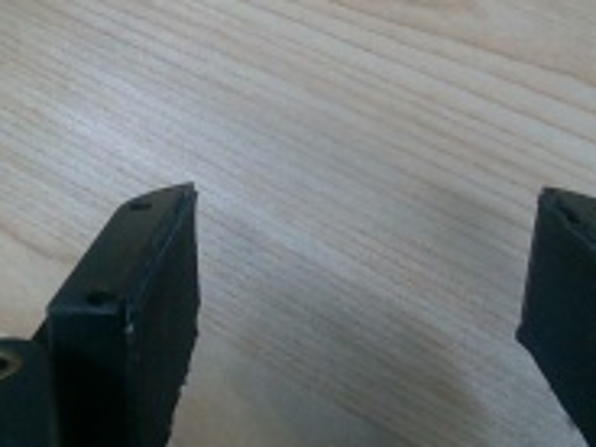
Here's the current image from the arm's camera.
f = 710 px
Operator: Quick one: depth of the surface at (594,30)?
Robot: Roughly 0.157 metres from the viewpoint.
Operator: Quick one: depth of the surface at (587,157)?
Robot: Roughly 0.142 metres from the viewpoint.
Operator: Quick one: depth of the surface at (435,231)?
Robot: Roughly 0.134 metres from the viewpoint.
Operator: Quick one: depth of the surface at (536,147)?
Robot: Roughly 0.143 metres from the viewpoint.
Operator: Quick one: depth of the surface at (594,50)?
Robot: Roughly 0.154 metres from the viewpoint.
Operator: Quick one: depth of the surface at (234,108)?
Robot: Roughly 0.144 metres from the viewpoint.
